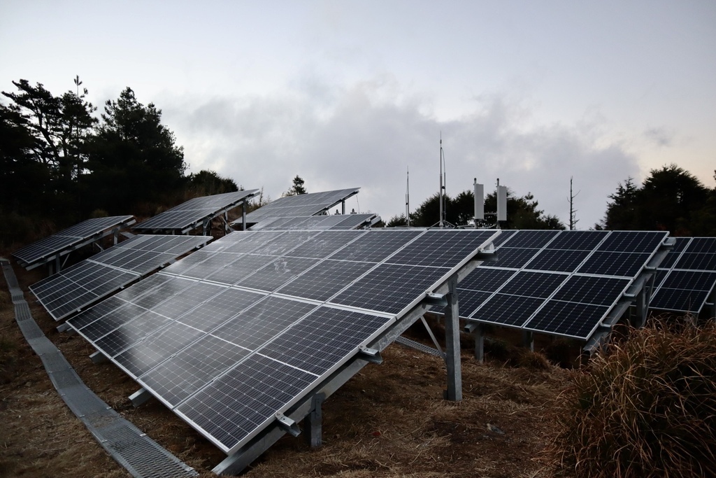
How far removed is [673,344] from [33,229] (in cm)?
3420

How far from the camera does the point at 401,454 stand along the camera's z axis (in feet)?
20.6

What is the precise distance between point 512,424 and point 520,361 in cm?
483

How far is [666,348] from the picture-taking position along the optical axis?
4906 mm

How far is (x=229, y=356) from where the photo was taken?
778 centimetres

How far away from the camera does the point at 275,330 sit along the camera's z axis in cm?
798

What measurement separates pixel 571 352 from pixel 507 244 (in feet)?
14.8

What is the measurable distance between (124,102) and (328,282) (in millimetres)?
36971

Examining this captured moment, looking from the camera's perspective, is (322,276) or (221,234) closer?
(322,276)

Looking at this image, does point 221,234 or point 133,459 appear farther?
point 221,234

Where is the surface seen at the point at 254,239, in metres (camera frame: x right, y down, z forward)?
(-3.14, 0.02, 14.42)

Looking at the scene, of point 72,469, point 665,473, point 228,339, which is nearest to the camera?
point 665,473

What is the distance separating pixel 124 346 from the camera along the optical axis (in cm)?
1022

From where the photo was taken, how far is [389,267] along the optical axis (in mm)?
8820

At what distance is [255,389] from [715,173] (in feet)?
172

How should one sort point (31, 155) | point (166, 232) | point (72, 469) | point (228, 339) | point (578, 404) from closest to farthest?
point (578, 404) < point (72, 469) < point (228, 339) < point (166, 232) < point (31, 155)

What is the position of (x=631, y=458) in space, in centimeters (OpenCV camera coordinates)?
(263, 212, 457)

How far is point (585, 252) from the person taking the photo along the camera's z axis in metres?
14.7

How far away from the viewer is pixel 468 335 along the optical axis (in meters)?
15.6

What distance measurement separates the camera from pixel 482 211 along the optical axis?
1597 cm

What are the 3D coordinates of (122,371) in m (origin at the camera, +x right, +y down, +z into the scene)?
(-5.54, 3.12, 11.11)

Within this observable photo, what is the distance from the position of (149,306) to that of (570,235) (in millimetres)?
13330

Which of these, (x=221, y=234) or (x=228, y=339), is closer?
(x=228, y=339)
